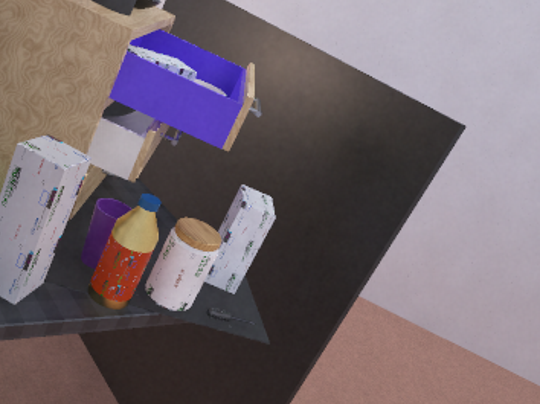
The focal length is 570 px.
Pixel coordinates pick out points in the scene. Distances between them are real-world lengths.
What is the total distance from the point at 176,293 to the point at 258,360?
0.60 metres

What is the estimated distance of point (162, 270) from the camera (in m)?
0.87

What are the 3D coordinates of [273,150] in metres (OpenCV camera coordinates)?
(0.007, -0.130, 1.424)

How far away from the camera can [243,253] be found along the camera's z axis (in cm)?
100.3

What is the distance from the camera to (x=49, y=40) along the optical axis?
80.5cm

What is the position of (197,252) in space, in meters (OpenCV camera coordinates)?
(-0.110, 0.076, 0.849)

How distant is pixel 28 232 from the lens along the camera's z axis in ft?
2.25

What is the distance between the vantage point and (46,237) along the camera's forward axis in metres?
0.71

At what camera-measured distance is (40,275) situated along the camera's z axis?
75.9 centimetres

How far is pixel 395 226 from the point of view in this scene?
1.20 meters

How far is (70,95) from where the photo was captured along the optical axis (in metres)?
0.83
